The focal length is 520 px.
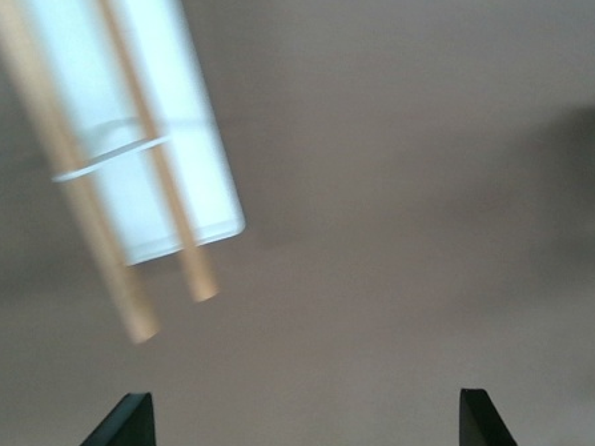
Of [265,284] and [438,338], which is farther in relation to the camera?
[438,338]

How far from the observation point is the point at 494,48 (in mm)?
442

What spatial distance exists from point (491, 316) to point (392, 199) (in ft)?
0.63

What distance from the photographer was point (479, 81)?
0.45 metres

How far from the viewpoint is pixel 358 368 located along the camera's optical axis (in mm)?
556

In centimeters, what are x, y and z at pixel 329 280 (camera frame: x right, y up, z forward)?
(3.2, -5.6, 50.8)

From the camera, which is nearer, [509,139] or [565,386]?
[509,139]

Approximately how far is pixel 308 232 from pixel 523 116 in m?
0.23

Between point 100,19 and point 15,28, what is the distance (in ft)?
0.15

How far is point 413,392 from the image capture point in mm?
581

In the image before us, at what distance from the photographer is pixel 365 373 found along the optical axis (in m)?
0.56

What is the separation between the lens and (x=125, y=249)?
1.502 feet

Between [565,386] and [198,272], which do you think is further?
[565,386]

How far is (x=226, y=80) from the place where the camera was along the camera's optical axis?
0.42 m

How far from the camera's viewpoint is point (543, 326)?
575 mm

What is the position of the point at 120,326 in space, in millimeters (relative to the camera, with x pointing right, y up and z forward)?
(-162, -95, 493)

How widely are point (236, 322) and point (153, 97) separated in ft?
0.74

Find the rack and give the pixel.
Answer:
(127, 120)
